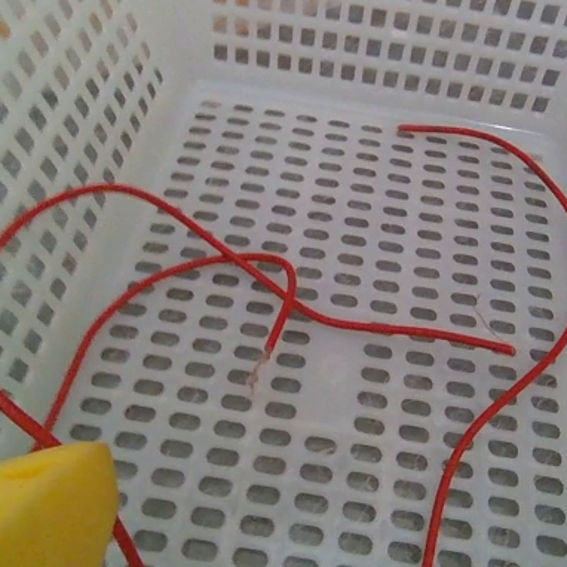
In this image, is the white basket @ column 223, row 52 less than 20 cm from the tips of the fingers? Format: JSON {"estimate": false}
